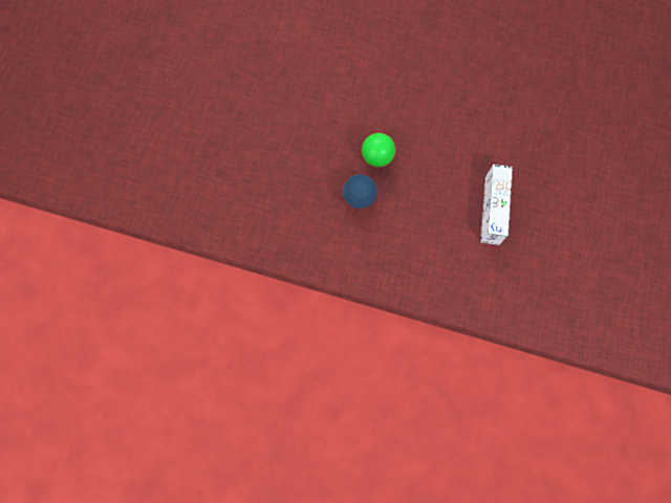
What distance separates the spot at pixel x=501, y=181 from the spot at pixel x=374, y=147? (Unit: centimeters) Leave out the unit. 16.4
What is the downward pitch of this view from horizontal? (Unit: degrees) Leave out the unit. 76
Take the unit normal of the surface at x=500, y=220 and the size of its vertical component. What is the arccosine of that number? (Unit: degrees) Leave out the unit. 0
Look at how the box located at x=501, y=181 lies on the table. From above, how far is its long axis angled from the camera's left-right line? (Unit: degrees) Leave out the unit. 83
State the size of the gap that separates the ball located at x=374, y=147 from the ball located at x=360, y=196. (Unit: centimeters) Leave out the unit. 1.9
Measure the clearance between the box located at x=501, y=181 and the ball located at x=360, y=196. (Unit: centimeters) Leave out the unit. 14.0
